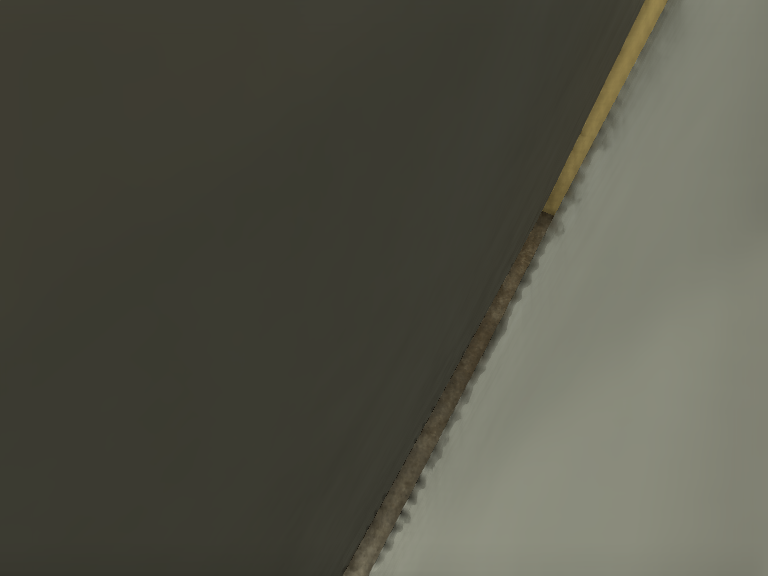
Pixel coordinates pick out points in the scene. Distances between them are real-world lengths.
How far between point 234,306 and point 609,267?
0.12 metres

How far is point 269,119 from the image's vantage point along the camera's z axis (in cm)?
12.1

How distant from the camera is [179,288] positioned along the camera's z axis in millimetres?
120

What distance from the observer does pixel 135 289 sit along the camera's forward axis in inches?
4.18

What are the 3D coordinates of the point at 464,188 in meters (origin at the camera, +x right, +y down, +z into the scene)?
(0.078, -0.097, 0.394)

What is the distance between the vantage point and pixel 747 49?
6.9 centimetres

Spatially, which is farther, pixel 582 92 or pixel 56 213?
pixel 582 92

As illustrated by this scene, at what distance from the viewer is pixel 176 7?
8.3 cm

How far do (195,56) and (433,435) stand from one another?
234.2cm

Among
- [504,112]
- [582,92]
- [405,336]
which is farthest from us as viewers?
[582,92]

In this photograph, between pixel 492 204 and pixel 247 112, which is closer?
pixel 247 112

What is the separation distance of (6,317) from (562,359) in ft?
0.38

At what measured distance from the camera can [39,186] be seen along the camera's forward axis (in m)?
0.08

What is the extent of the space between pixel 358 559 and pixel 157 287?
86.64 inches

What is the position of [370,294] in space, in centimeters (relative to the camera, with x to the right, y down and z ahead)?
(-1.0, 0.5, 28.6)

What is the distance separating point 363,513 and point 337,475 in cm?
82.8

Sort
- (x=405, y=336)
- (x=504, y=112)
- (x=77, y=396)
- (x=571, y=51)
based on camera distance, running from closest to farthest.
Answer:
(x=77, y=396) < (x=504, y=112) < (x=405, y=336) < (x=571, y=51)

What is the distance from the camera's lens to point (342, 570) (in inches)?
64.70

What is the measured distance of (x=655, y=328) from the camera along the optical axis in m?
0.05

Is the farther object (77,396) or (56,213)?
(77,396)

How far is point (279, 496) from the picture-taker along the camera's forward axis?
1.044ft

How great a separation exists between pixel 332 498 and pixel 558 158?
1.65 m

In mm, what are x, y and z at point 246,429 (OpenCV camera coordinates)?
(-70, 72, 207)
